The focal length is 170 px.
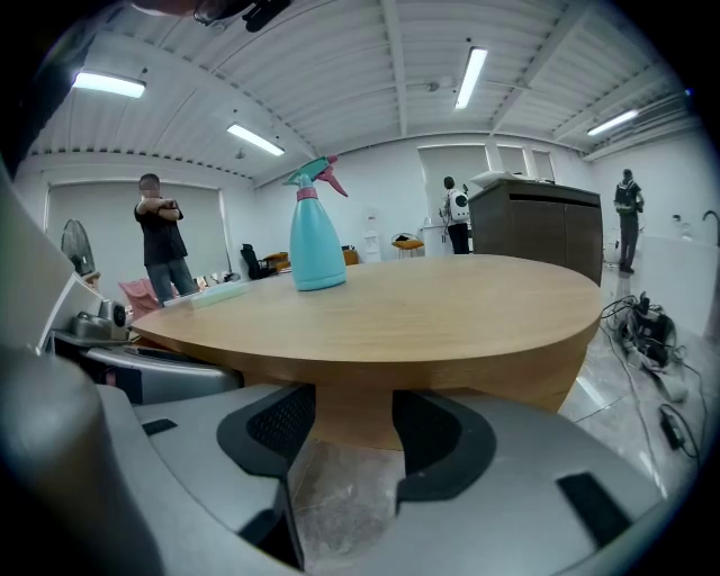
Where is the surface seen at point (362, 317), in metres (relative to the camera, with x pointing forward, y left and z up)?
(0.106, -0.004, -0.016)

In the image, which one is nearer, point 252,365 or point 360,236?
point 252,365

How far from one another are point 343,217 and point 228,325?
3.682m

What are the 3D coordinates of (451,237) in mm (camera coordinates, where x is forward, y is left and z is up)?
(2543, -1593, 914)

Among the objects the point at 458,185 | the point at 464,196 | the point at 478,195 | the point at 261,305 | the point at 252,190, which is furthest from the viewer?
the point at 252,190

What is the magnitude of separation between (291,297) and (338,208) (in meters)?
3.689

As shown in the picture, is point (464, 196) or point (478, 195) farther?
point (464, 196)

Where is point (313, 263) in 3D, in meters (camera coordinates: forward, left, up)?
(0.211, 0.055, 0.037)

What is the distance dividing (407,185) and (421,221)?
78.4cm

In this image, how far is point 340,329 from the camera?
99 millimetres

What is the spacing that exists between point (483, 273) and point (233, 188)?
477.1 cm

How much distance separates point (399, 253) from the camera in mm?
3302

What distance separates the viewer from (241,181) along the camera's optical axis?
3180 millimetres

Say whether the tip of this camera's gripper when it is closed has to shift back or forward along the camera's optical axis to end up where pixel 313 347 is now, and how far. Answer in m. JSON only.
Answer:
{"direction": "back", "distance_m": 0.020}

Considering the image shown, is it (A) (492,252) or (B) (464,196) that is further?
(B) (464,196)

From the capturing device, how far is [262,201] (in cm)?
370.9

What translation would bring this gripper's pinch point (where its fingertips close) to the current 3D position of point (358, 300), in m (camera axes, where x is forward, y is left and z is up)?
(0.048, -0.009, 0.045)

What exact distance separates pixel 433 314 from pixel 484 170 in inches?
173.06

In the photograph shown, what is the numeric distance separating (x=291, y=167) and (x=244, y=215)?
1594 mm

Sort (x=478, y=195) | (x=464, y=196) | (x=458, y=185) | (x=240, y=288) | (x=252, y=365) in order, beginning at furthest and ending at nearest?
(x=458, y=185), (x=464, y=196), (x=478, y=195), (x=240, y=288), (x=252, y=365)

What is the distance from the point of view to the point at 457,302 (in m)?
0.111

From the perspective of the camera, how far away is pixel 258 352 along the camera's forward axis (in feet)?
0.288

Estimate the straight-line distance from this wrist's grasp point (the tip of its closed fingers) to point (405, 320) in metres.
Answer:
0.052

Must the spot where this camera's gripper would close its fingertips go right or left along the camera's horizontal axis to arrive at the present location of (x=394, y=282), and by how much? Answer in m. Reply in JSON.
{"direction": "right", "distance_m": 0.053}

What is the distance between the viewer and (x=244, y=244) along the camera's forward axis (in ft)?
10.873

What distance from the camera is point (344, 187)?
128.07 inches

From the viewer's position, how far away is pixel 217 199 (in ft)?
9.256
